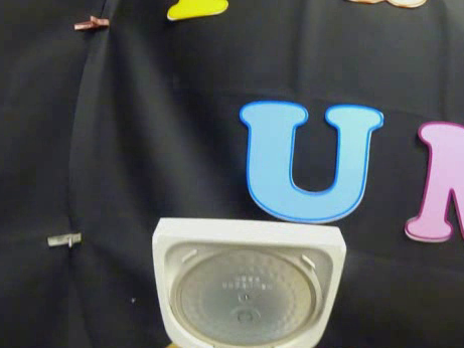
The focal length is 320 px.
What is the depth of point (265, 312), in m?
0.438
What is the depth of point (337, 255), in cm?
39.2
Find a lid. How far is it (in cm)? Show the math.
Position in the image: (246, 273)
Opposite edges: (157, 286), (335, 291)
Size in pixels = sqrt((335 - 157)**2 + (291 - 286)**2) = 178 px
Actual size ~ 24.0 cm
Depth = focal length * actual size / size in pixels = 320 * 24.0 / 178 = 43.1 cm
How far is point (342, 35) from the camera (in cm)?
64.4
